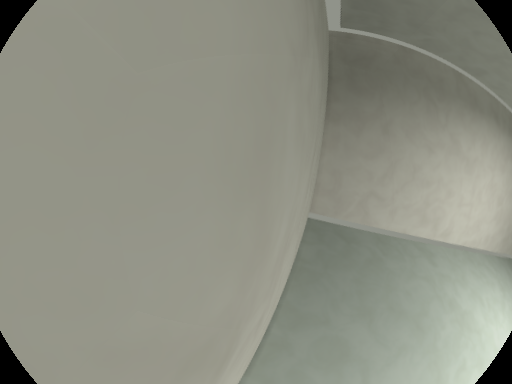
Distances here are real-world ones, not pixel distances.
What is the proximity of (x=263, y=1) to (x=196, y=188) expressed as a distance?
8.64 inches

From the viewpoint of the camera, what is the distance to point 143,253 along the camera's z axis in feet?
0.257

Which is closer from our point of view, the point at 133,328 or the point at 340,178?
the point at 133,328

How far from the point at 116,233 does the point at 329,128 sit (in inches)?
111.25

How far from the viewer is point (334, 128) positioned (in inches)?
93.98

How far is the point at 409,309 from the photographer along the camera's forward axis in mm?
1153

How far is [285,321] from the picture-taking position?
132.9cm

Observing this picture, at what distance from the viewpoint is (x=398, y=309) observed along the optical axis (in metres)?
1.208

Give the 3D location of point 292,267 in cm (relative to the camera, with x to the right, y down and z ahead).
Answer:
(44.4, 91.8, 196.9)

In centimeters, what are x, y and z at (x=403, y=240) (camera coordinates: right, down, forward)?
(264.4, 86.9, 227.8)

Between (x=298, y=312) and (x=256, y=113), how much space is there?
182.6 cm

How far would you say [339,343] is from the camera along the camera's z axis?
3.437 ft

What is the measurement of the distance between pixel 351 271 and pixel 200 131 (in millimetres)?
2392

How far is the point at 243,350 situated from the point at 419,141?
3.255 meters

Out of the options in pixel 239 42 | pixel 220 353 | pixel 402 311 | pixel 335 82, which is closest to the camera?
pixel 239 42

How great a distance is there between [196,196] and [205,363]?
11.00 inches

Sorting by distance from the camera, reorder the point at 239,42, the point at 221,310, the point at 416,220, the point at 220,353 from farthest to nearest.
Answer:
the point at 416,220 > the point at 220,353 > the point at 221,310 > the point at 239,42

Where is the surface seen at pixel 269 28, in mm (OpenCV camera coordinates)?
(16, -198, 146)

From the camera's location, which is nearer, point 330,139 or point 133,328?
point 133,328

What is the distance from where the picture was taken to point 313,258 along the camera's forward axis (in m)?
2.098

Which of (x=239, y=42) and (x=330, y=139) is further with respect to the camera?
(x=330, y=139)

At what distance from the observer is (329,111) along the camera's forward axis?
2312 mm

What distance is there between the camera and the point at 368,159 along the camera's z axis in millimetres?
2335
